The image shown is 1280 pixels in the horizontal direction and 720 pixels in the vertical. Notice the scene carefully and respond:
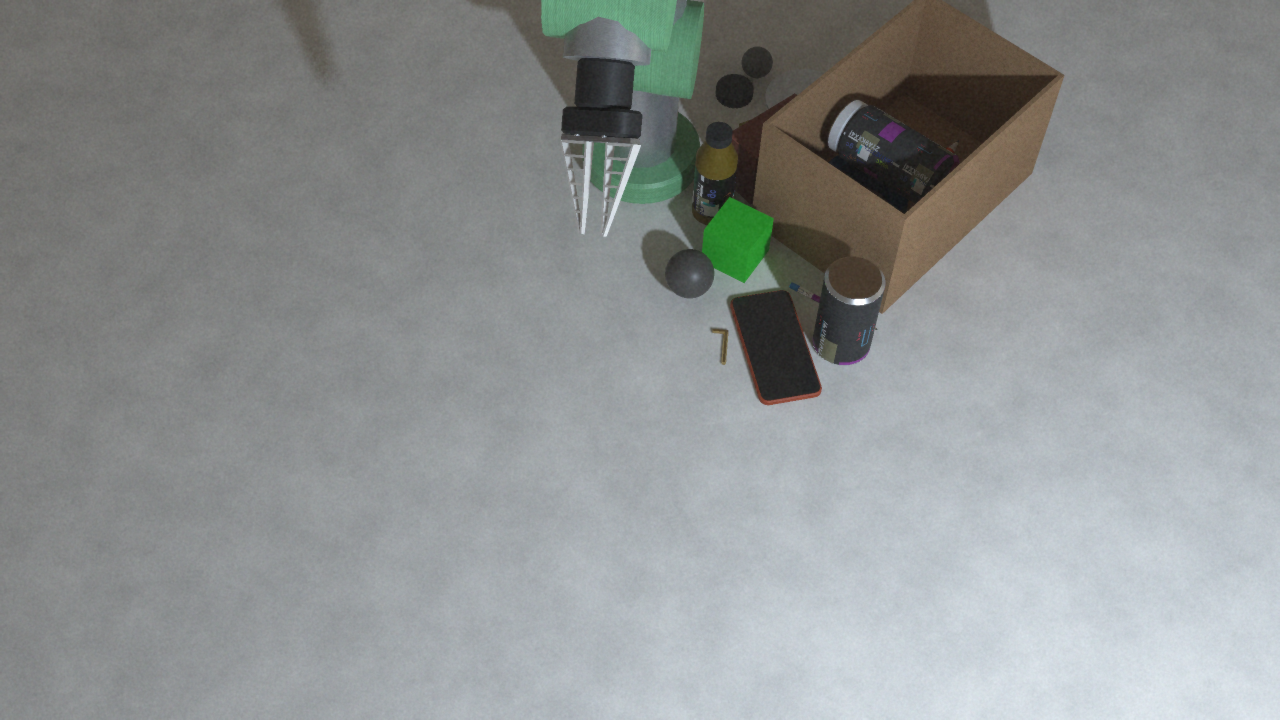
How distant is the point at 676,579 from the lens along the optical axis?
1727 mm

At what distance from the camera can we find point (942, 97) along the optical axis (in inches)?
82.04

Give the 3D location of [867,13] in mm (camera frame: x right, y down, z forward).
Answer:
(301, -459, 2215)

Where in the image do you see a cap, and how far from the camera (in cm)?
(734,91), 210.9 cm

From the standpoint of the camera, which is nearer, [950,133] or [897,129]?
[897,129]

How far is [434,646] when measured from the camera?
167.7cm

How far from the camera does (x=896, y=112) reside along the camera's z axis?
2110 mm

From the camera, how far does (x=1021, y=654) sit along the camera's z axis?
5.543ft

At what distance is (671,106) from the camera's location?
1939mm

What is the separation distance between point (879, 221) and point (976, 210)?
0.20m

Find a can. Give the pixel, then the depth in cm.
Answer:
(848, 310), 179.9 cm

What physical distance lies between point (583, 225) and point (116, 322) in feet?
1.99

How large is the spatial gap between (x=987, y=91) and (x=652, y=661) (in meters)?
0.82

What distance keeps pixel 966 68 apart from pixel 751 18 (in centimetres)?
32.2

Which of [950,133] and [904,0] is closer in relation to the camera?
[950,133]

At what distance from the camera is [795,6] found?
2.22 meters

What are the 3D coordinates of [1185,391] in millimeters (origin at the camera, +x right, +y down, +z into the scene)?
(613, 35, 1881)

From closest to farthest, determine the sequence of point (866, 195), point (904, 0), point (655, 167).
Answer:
point (866, 195), point (655, 167), point (904, 0)

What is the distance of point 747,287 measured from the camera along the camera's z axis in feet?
6.39
